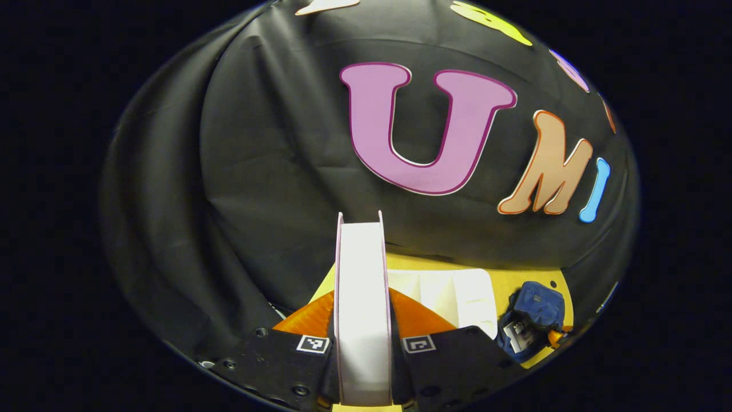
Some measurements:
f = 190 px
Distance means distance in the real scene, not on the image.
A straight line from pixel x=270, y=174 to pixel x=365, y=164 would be 25.1 centimetres long.
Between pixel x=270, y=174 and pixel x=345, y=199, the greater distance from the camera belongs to pixel x=345, y=199.
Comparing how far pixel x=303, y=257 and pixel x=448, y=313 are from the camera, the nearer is pixel x=448, y=313.
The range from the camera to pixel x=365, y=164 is 41.8 centimetres.
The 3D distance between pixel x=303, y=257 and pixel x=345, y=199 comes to 30.0 centimetres.
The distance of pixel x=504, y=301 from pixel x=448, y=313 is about 30.7 centimetres.
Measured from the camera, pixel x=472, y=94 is 18.5 centimetres away.
